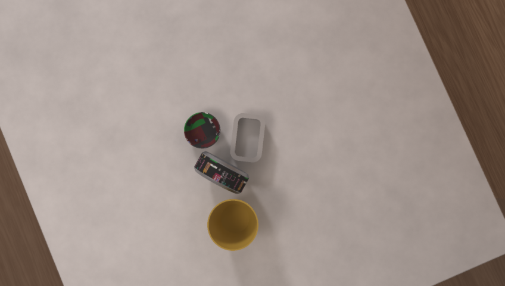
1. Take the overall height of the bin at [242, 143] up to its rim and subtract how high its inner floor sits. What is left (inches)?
0.6 inches
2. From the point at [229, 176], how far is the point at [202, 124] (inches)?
5.0 inches
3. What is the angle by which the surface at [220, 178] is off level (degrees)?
7°
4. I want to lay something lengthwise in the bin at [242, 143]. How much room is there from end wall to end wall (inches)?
2.5 inches
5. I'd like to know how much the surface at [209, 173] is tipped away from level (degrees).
17°
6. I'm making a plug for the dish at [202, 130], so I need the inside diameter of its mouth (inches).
2.2 inches
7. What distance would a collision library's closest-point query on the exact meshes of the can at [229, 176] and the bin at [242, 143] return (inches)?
0.4 inches
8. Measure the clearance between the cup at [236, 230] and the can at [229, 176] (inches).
0.3 inches
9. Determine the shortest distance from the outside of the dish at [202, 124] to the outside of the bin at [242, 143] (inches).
0.8 inches
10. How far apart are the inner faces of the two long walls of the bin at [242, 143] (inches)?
1.5 inches
